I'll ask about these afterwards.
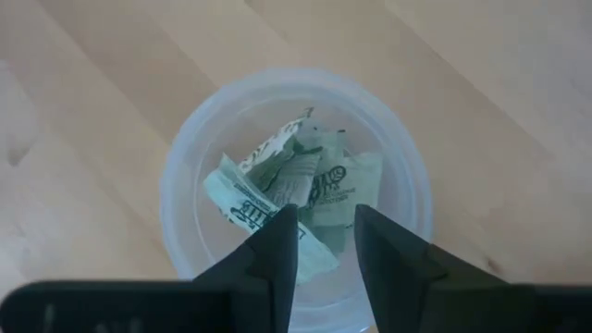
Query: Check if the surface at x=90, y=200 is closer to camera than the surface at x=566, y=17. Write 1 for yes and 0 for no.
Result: 0
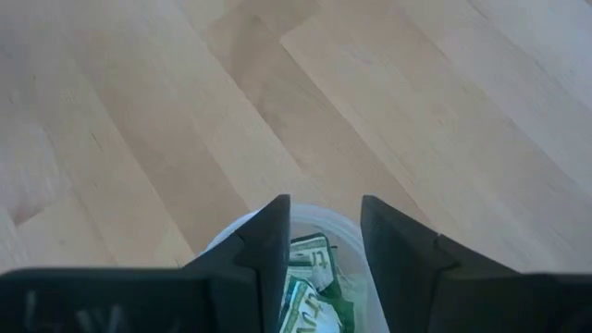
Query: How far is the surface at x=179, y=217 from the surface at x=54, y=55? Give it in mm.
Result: 180
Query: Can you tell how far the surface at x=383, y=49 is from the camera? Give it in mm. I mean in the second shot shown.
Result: 231
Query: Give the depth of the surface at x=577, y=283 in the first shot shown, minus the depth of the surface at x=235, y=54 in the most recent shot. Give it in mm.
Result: -99
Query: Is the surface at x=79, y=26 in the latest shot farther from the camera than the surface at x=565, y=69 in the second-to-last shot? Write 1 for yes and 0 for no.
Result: 1
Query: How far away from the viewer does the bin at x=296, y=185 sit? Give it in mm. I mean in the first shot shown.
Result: 125
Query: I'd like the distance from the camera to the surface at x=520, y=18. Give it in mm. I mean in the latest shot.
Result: 231
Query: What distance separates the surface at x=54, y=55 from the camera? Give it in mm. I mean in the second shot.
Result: 245
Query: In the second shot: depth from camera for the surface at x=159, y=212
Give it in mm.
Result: 206
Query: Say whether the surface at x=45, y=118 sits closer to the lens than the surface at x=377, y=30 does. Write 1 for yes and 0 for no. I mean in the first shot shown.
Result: 0
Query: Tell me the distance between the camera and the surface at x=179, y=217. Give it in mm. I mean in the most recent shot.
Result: 204
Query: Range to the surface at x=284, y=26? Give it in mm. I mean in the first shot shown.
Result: 164
